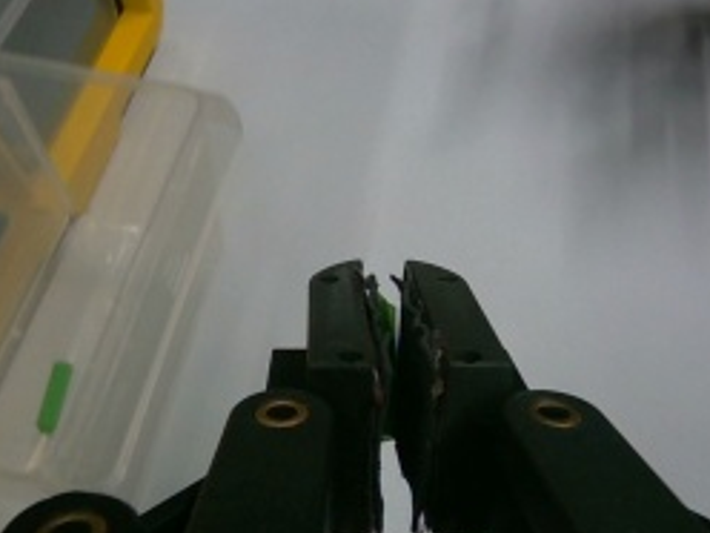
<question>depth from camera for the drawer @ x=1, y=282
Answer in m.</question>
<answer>Roughly 0.221 meters from the viewpoint.</answer>
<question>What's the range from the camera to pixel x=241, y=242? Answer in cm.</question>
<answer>It's 27.9 centimeters away.</answer>
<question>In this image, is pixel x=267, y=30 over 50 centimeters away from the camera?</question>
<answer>No.</answer>
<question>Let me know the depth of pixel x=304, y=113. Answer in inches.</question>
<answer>Roughly 12.6 inches.</answer>
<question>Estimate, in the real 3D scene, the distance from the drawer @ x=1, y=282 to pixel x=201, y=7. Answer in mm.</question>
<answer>Straight line: 210 millimeters.</answer>
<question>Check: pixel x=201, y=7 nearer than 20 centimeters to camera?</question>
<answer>No.</answer>
